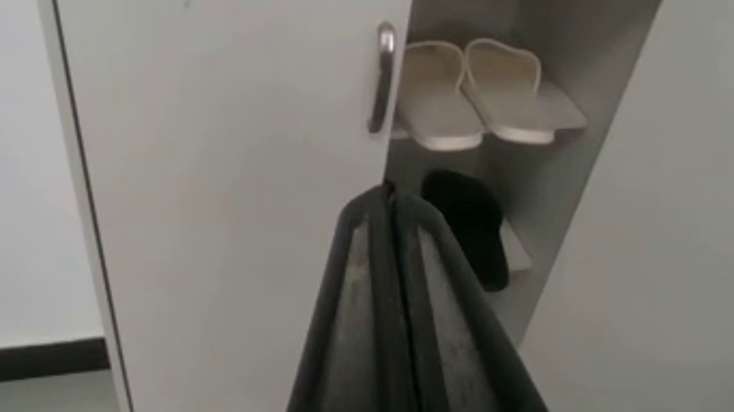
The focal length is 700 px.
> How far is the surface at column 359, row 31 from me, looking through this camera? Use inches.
19.6
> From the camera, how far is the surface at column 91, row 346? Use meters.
0.990
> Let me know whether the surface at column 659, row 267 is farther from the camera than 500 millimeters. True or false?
true
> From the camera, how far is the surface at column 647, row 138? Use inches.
25.5
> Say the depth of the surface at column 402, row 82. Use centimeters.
68.5
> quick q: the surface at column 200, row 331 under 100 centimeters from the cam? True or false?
true
